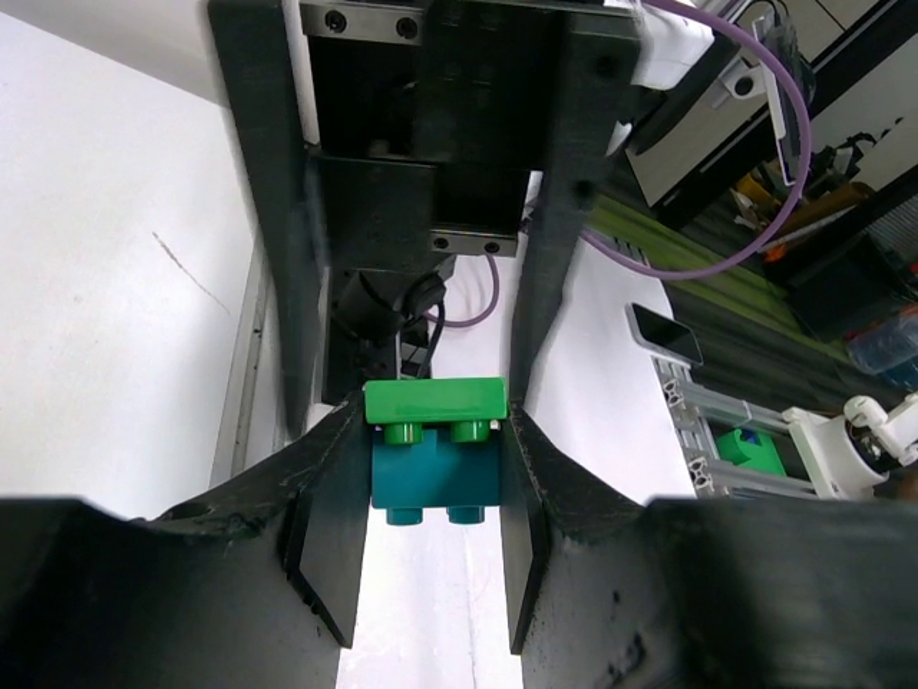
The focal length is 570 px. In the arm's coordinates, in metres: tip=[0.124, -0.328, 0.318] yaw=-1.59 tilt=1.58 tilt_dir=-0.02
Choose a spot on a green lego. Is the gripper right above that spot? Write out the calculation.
Green lego: pixel (433, 402)
Where the gripper would land: (203, 644)
Offset right in the picture: about -0.010 m, ignoring height (the point only appears right of the landing spot because of the viewpoint)
Offset up in the picture: about -0.010 m, ignoring height (the point only appears above the landing spot because of the viewpoint)
Picture right, in the arm's axes = (cos(yaw), sin(yaw)) = (cos(-1.59), sin(-1.59)) = (-0.019, -1.000)
Picture up, in the arm's axes = (-sin(yaw), cos(yaw)) = (1.000, -0.019)
Move = offset right * picture right + offset up * picture up = -0.010 * (-0.019, -1.000) + (-0.010) * (1.000, -0.019) = (-0.010, 0.010) m
New position = tip + move = (0.124, -0.328) + (-0.010, 0.010) = (0.114, -0.318) m
Length of the move = sqrt((-0.010)^2 + 0.010^2) = 0.014 m
Lined up (within 0.02 m)? 0.014 < 0.02, so yes
